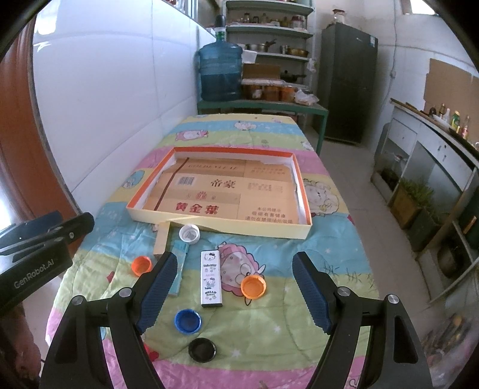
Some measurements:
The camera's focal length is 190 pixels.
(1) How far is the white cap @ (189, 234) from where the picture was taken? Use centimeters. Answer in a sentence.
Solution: Along the camera's viewing axis, the white cap @ (189, 234) is 26.9 cm out.
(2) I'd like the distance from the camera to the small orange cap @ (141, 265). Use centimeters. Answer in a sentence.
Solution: The camera is separated from the small orange cap @ (141, 265) by 22.9 cm.
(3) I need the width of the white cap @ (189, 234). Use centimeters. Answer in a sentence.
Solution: The estimated width of the white cap @ (189, 234) is 3.3 cm.
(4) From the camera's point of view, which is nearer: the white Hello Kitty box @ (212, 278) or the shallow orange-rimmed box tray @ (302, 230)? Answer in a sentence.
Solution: Of the two, the white Hello Kitty box @ (212, 278) and the shallow orange-rimmed box tray @ (302, 230), the one nearest the camera is the white Hello Kitty box.
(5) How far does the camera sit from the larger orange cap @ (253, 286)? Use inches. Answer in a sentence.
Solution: From the viewpoint of this photo, the larger orange cap @ (253, 286) is 8.4 in away.
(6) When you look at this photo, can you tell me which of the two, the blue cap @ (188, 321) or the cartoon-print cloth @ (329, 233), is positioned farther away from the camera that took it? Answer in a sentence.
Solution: Given the blue cap @ (188, 321) and the cartoon-print cloth @ (329, 233), the farther one from the lens is the cartoon-print cloth.
